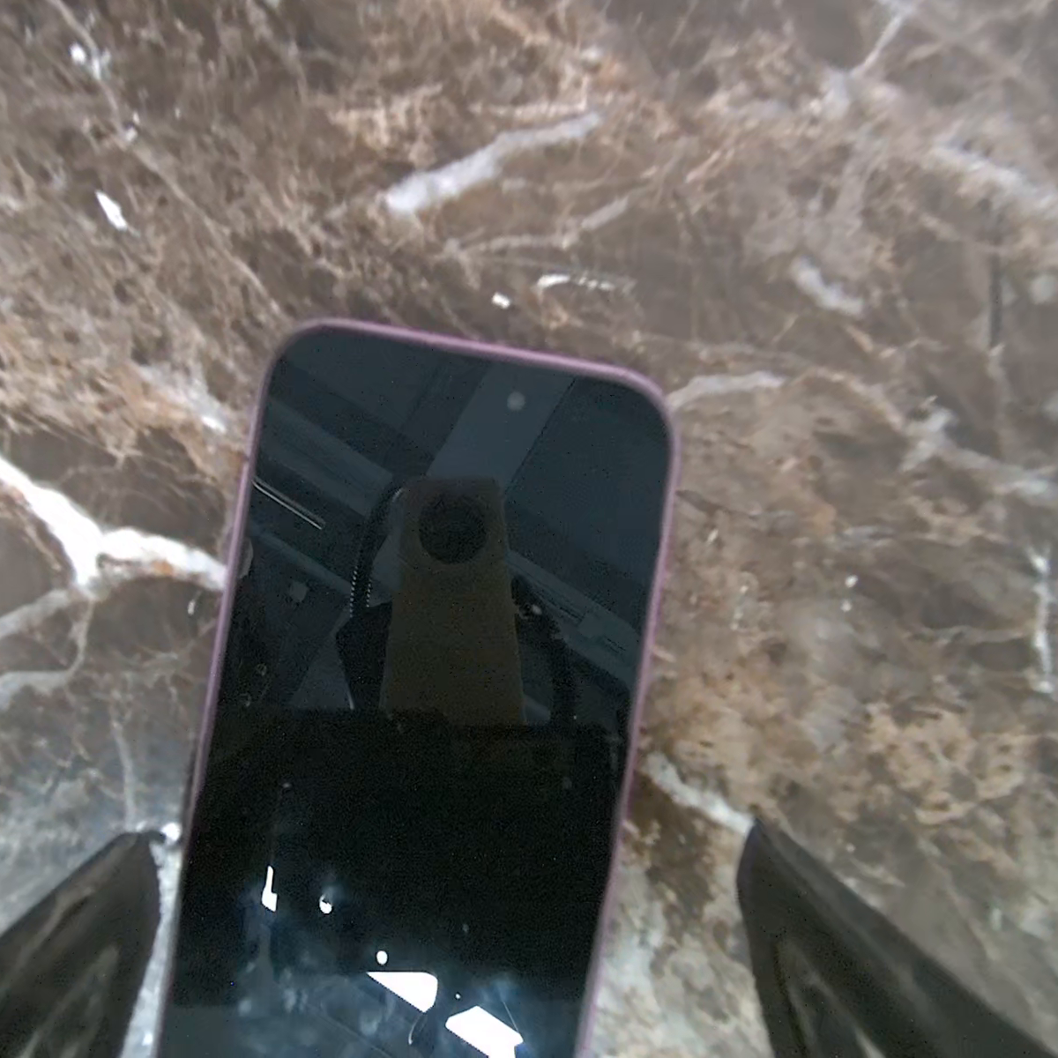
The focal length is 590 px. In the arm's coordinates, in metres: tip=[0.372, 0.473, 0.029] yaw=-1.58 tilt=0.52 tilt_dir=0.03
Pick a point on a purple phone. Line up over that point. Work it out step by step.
Purple phone: at (410, 787)
Where the gripper would land: (444, 830)
Gap right in the picture ≈ -0.006 m
Gap up in the picture ≈ 0.008 m
Picture right, in the arm's axes = (cos(yaw), sin(yaw)) = (cos(-1.58), sin(-1.58)) = (-0.009, -1.000)
Picture up, in the arm's axes = (-sin(yaw), cos(yaw)) = (1.000, -0.009)
Move = gap right * picture right + gap up * picture up = -0.006 * (-0.009, -1.000) + 0.008 * (1.000, -0.009) = (0.008, 0.006) m
Target = tip + move = (0.372, 0.473) + (0.008, 0.006) = (0.380, 0.479) m
Length of the move = sqrt(0.008^2 + 0.006^2) = 0.010 m
Already lined up (within 0.02 m)? 0.010 < 0.02, so yes
